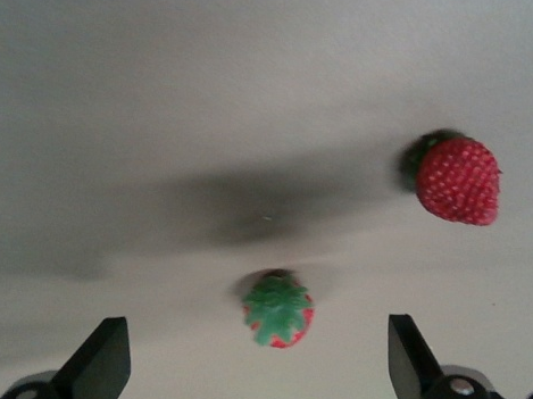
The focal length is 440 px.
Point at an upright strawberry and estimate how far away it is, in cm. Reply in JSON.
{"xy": [276, 308], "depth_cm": 18.7}
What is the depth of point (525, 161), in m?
0.182
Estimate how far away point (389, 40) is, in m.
0.143
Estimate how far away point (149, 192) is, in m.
0.167
